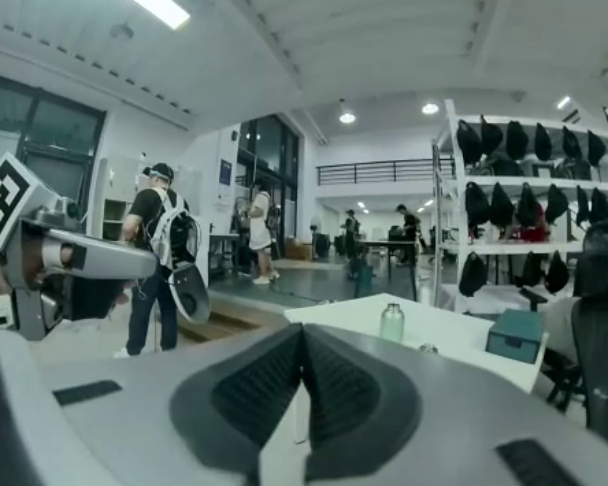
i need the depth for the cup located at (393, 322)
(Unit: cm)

56.9 centimetres

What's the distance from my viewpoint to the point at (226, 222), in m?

3.687 metres

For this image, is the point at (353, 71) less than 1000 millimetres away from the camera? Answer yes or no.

No

